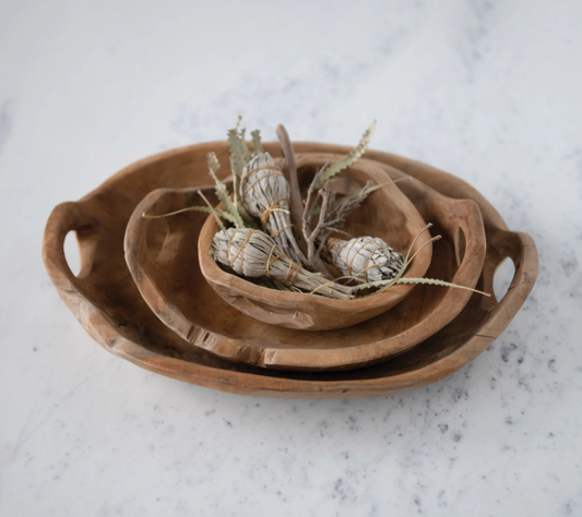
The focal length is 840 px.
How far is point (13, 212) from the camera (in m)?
0.98
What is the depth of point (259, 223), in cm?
82.9
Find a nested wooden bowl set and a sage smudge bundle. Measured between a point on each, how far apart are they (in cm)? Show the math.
Nested wooden bowl set: at (270, 325), depth ≈ 78.6 cm
Sage smudge bundle: at (269, 262), depth ≈ 75.6 cm
Offset across the image ≈ 5.9 cm
Depth offset = 78.6 - 75.6 = 3.0 cm
Distance = sqrt(offset across the image^2 + depth offset^2) = sqrt(5.9^2 + 3.0^2) = 6.6 cm
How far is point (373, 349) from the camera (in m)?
0.70
